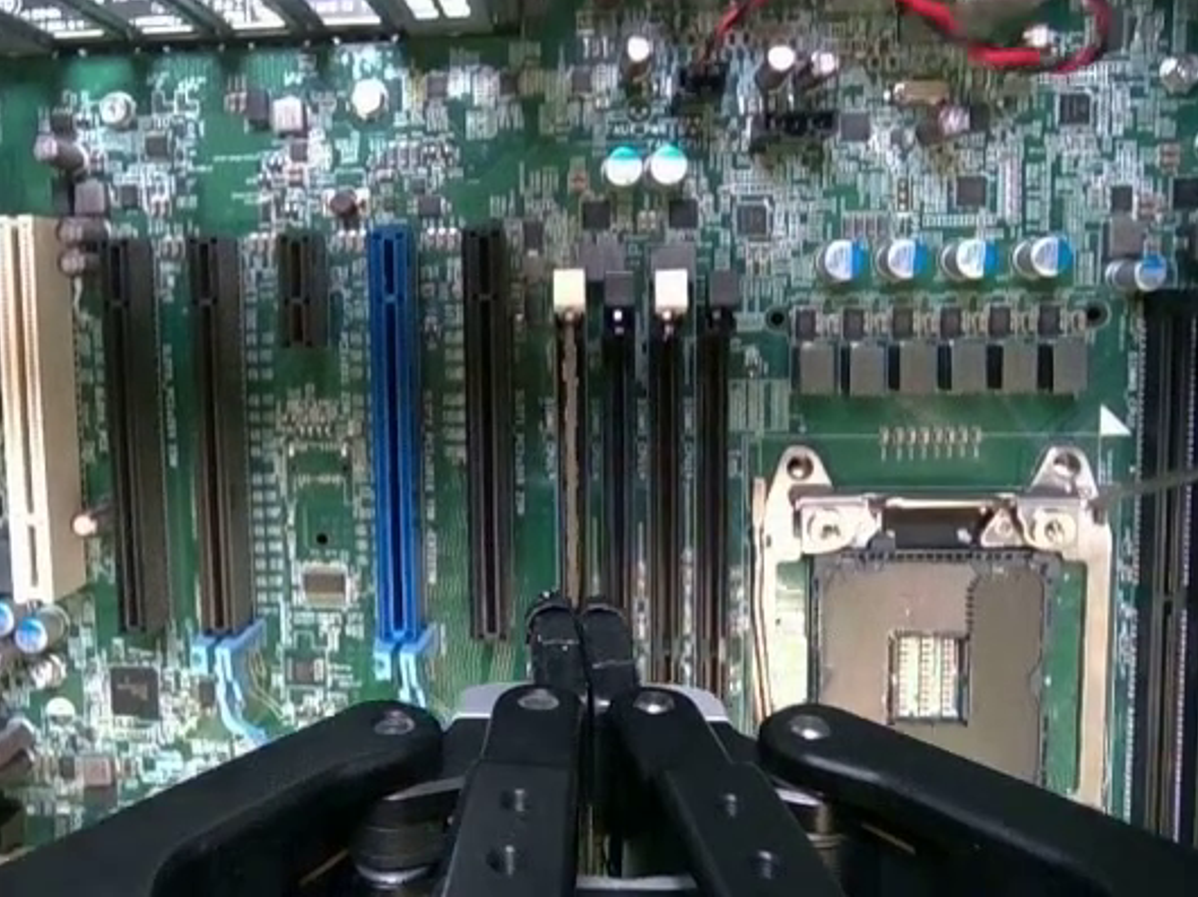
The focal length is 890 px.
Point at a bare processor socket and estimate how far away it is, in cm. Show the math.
Pixel: (930, 640)
Opposite edges: (756, 623), (1111, 627)
Apparent span = √((1111 - 756)² + (627 - 623)²) = 355 px
True span ≈ 7.6 cm
Depth = focal length × true span / apparent span = 890 × 7.6 / 355 = 19.1 cm
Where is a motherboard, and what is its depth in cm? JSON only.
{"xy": [315, 466], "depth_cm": 20.5}
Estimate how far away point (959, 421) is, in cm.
19.2
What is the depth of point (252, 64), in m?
0.200
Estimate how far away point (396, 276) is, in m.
0.191
